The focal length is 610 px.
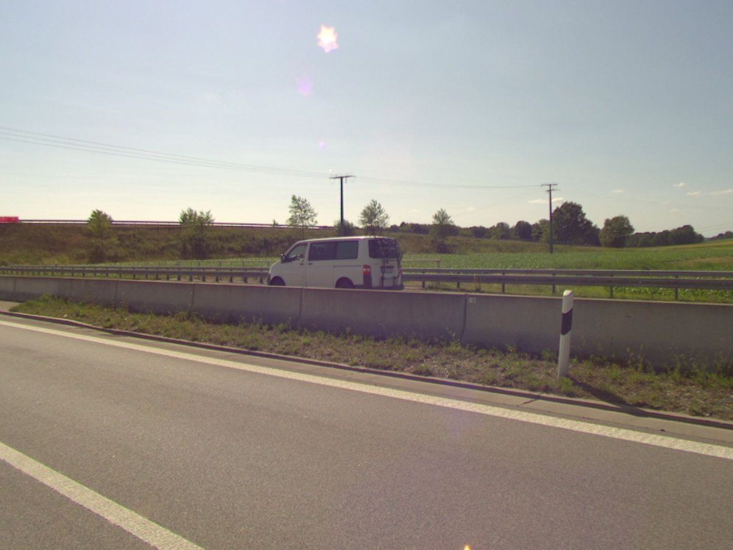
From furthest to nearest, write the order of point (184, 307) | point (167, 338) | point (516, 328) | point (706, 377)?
1. point (184, 307)
2. point (167, 338)
3. point (516, 328)
4. point (706, 377)

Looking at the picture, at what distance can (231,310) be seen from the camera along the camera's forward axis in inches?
493

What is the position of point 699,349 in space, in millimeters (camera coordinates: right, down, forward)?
(3740, 804, 6966)

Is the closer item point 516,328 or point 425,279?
point 516,328

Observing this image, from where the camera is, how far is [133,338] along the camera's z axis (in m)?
12.3

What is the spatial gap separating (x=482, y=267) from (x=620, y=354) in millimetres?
9077

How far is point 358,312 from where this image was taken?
1027 centimetres

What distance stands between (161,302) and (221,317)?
2.51 m

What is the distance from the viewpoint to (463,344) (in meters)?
8.71

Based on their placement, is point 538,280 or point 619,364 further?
point 538,280

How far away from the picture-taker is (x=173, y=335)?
462 inches

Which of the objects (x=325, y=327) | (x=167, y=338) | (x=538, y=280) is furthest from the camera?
(x=538, y=280)

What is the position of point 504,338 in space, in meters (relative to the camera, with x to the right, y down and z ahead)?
(1.90, 0.84, 8.48)

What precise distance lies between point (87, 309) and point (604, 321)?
12755 mm

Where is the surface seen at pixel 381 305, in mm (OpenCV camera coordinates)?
(237, 471, 10000)

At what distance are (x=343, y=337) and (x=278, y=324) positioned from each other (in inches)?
73.2

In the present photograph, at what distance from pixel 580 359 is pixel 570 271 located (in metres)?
14.6

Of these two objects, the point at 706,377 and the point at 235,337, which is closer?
the point at 706,377

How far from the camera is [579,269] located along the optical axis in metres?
21.2

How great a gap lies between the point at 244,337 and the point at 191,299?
3096 millimetres

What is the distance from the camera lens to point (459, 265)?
16047 millimetres

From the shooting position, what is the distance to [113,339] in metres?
11.6

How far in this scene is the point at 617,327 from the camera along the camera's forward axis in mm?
7596
